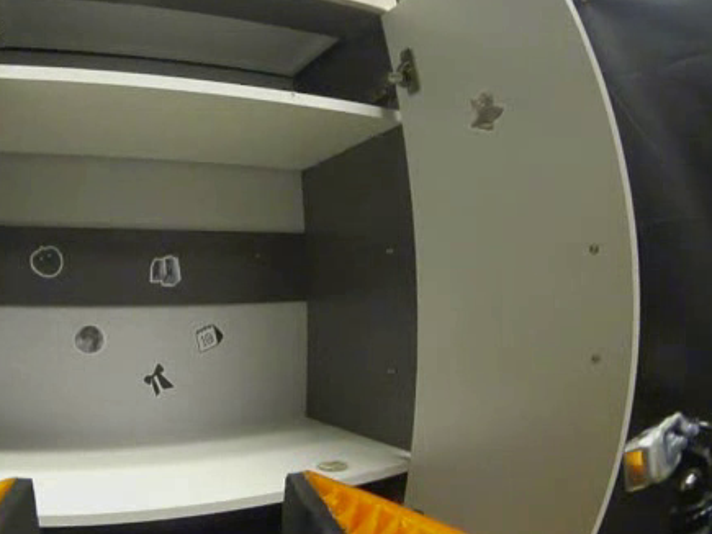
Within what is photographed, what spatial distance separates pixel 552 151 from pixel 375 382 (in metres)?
0.379

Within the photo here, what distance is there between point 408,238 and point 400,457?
280mm

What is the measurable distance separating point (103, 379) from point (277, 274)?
1.014 feet

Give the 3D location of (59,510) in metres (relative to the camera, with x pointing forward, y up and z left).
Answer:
(0.355, -0.249, 0.232)

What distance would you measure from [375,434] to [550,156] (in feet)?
1.400

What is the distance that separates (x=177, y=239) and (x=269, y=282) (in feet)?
0.518

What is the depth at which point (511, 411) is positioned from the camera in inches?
17.72

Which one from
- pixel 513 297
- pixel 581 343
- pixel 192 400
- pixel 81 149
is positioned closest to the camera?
pixel 581 343

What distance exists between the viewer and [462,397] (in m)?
0.504

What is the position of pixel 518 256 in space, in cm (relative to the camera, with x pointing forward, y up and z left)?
(45.6, 0.9, -14.8)

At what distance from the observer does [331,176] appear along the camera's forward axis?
737mm

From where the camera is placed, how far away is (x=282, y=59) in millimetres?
740

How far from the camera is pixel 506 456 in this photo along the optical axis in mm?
447

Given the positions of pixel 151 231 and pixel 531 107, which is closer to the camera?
pixel 531 107

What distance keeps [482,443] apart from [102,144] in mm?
589

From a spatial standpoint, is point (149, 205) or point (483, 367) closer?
point (483, 367)

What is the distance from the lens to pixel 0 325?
54.2cm

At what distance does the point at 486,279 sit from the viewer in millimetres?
488

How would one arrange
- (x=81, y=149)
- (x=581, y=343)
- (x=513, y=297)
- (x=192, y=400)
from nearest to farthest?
(x=581, y=343)
(x=513, y=297)
(x=81, y=149)
(x=192, y=400)

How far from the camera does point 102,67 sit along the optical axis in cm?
63.9

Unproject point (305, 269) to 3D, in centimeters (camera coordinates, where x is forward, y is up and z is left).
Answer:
(81.0, -0.4, 7.8)

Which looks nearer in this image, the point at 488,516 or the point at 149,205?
the point at 488,516

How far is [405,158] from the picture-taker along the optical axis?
0.599m
